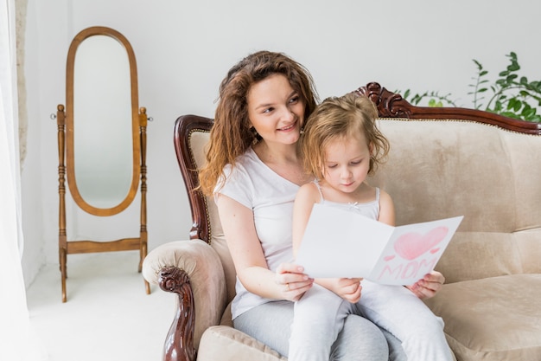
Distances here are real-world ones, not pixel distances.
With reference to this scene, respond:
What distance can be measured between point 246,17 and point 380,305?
8.81ft

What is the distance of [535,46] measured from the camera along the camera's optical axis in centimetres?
397

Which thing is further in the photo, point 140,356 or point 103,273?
point 103,273

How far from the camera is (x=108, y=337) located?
262cm

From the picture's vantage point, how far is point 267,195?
1626 mm

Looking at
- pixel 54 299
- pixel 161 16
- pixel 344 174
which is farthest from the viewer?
pixel 161 16

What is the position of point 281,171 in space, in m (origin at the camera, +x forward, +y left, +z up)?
(1.69, -0.03, 0.02)

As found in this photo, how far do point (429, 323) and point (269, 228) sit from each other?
48 centimetres

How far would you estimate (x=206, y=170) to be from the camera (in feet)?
5.42

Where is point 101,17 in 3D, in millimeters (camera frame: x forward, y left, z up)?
(3666, 1027, 988)

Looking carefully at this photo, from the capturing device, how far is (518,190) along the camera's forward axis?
211 centimetres

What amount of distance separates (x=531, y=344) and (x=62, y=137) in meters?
2.51

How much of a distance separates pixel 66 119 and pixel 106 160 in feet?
1.01

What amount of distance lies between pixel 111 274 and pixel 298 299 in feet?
7.74

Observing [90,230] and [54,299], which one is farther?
[90,230]

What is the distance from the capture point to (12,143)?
2076 millimetres

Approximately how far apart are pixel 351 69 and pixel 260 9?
0.68 m

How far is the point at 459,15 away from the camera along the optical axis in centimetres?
389

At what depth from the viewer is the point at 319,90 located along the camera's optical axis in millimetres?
3867

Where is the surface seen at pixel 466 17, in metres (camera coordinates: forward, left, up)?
(3.91, -1.27, 1.05)

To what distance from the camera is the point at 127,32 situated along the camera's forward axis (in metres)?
3.70

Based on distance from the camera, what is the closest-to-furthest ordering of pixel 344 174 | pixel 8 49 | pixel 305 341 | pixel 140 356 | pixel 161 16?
pixel 305 341 → pixel 344 174 → pixel 8 49 → pixel 140 356 → pixel 161 16

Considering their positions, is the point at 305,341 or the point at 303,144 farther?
the point at 303,144
